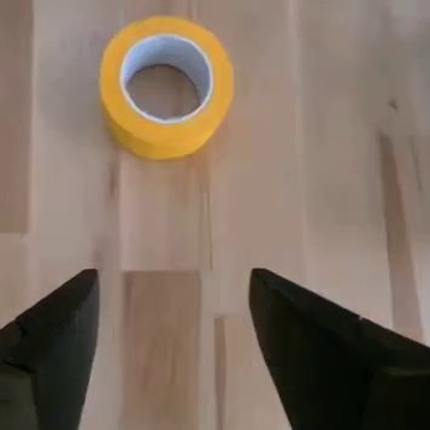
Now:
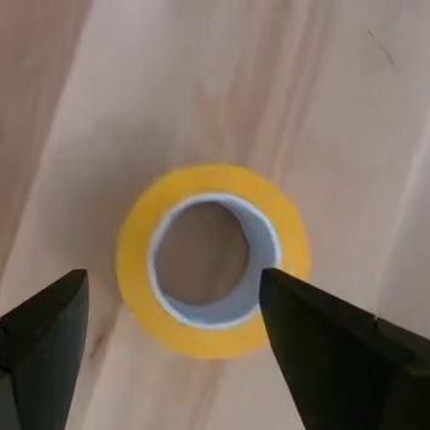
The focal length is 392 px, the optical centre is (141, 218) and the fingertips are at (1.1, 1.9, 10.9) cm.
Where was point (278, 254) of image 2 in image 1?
[211, 71]
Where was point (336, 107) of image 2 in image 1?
out of view
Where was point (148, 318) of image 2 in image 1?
[140, 129]
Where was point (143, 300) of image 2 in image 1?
[129, 118]
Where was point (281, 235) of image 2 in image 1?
[206, 52]
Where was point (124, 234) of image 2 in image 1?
[101, 76]
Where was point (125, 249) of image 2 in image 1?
[105, 89]
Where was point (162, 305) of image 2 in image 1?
[142, 115]
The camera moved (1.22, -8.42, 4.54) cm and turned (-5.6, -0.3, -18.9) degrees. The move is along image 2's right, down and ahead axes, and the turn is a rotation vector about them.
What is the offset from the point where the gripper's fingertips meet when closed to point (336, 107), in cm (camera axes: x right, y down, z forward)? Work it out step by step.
Same point in image 1: out of view, so can't triangulate
Estimated depth ≈ 14.8 cm
Right of the camera = (x - centre x) × depth / focal length = (336 - 141) × 14.8 / 392 = 7.4 cm
Down from the camera = (y - centre y) × depth / focal length = (107 - 218) × 14.8 / 392 = -4.2 cm
Offset = (right, down, depth) - fingertips = (7.4, -4.2, 14.8) - (1.1, 1.9, 10.9) = (6.3, -6.1, 3.9) cm
Would closing now pinch that exact spot? no
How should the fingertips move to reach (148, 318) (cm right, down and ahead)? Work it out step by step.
Same point in image 1: (140, 129)
Lens distortion: small
Corrected for the turn = (140, 129) rotated by (5.6, 0.3, 18.9) degrees = (178, 93)
Parallax in y = 93 - 318 = -225 px
Pixels from centre = 93 - 218 = -125 px
Depth = (focal length × move down - pixels from centre × move ahead) / parallax = (392 × (-8.42) - (-125) × 4.54) / (-225) = (-3300.64 - (-567.5)) / (-225) = -2733.14 / (-225) = 12.1 cm
Right of the camera = (x - centre x) × depth / focal length = (148 - 141) × 12.1 / 392 = 0.2 cm
Down from the camera = (y - centre y) × depth / focal length = (318 - 218) × 12.1 / 392 = 3.1 cm
Offset = (right, down, depth) - fingertips = (0.2, 3.1, 12.1) - (1.1, 1.9, 10.9) = (-0.9, 1.2, 1.2) cm
Would closing now pinch that exact spot? maybe
